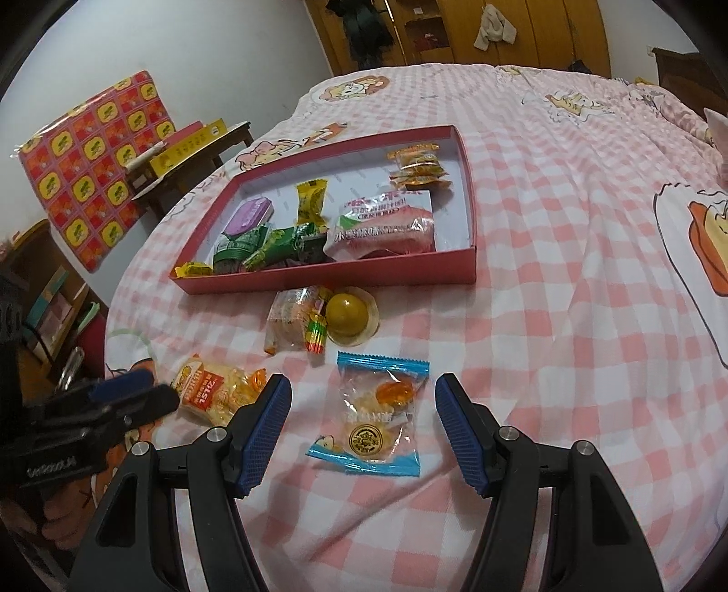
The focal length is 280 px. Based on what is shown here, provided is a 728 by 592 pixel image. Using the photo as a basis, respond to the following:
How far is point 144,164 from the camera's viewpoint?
2.975 ft

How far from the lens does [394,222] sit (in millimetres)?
167

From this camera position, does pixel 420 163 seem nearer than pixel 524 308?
No

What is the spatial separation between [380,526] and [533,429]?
3.20 inches

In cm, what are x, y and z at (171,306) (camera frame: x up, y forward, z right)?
(0.0, 25.3, -21.1)

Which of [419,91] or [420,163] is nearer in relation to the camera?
[420,163]

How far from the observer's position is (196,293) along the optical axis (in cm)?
24.6

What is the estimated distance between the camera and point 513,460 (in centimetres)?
6.1

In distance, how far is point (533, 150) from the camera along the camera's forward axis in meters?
0.23

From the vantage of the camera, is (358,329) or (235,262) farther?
(235,262)

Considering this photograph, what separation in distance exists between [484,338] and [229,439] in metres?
0.13

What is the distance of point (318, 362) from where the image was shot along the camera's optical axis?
6.59 inches

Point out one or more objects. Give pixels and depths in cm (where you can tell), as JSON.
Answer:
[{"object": "wooden side table", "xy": [196, 159], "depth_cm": 95.6}, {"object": "yellow round sweet", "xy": [349, 312], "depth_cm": 16.8}, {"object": "orange-yellow cracker packet", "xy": [213, 394], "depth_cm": 14.8}, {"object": "red tray", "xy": [345, 275], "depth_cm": 17.4}, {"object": "blue-edged clear packet", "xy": [375, 417]}]

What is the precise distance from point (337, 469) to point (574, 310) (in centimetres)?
14.5

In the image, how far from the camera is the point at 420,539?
0.280 feet

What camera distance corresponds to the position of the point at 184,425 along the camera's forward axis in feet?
0.54

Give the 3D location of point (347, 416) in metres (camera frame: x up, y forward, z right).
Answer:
(-0.059, 0.141, -0.009)

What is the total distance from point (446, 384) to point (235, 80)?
2.33 meters
